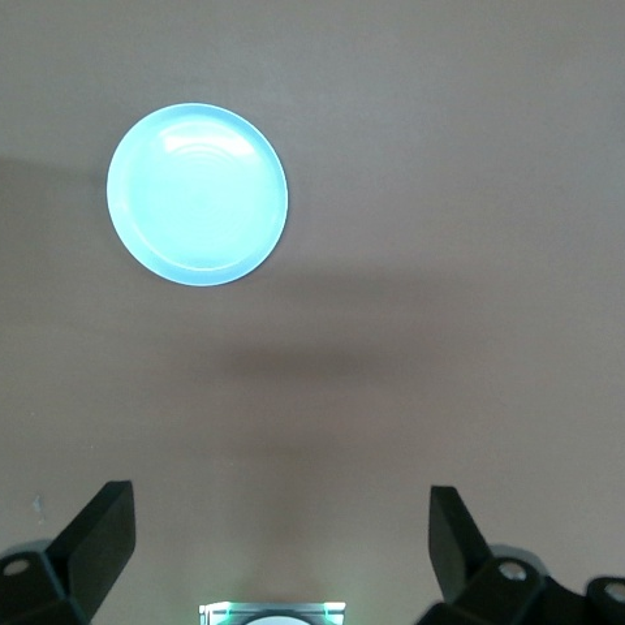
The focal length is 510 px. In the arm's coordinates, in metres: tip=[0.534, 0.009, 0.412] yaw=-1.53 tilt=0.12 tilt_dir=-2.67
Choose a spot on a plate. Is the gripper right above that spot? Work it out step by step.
Plate: at (195, 189)
Where the gripper would land: (287, 285)
Error right in the picture ≈ -0.094 m
Error up in the picture ≈ 0.106 m
Picture right, in the arm's axes = (cos(yaw), sin(yaw)) = (cos(-1.53), sin(-1.53)) = (0.041, -0.999)
Picture up, in the arm's axes = (-sin(yaw), cos(yaw)) = (0.999, 0.041)
Move = error right · picture right + error up · picture up = -0.094 · (0.041, -0.999) + 0.106 · (0.999, 0.041) = (0.102, 0.098) m
New position = tip + move = (0.534, 0.009) + (0.102, 0.098) = (0.636, 0.107) m
Distance to move = √(0.102² + 0.098²) = 0.141 m
Lined up (within 0.02 m)? 0.141 ≥ 0.02, so no
